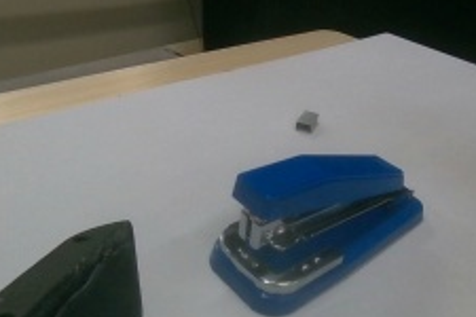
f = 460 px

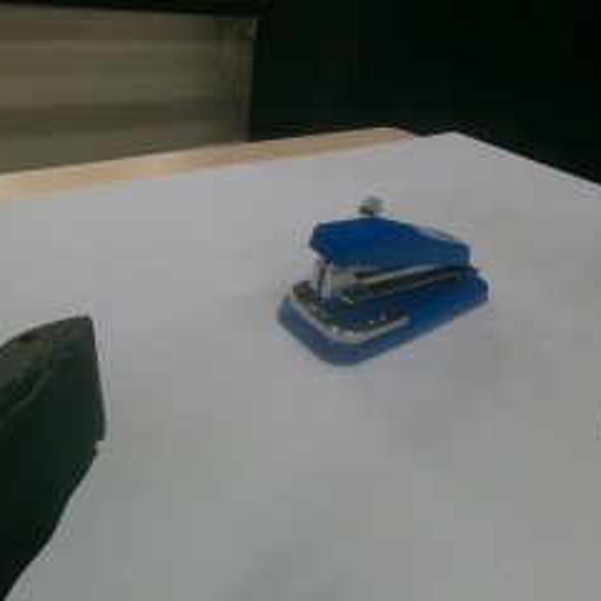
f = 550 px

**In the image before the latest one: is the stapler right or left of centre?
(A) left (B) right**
(B) right

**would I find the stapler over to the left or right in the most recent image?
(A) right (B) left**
(A) right

